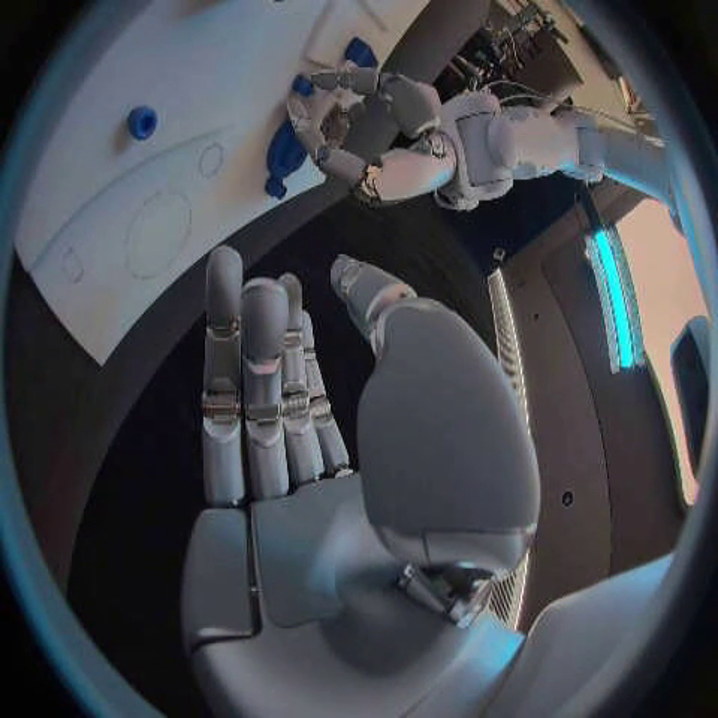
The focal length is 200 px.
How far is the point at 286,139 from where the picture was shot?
0.449 feet

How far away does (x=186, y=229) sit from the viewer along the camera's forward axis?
0.118m

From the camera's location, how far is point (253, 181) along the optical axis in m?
0.155

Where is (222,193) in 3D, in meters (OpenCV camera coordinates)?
(-0.115, -0.115, 0.131)

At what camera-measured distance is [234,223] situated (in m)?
0.170

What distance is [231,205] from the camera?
14.9cm

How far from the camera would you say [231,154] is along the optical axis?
0.111 m

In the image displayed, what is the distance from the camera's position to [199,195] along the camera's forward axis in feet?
0.361

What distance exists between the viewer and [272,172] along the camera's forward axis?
156 mm

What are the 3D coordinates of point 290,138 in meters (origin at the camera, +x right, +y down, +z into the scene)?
(-0.059, -0.164, 0.139)

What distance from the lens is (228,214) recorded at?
0.154m
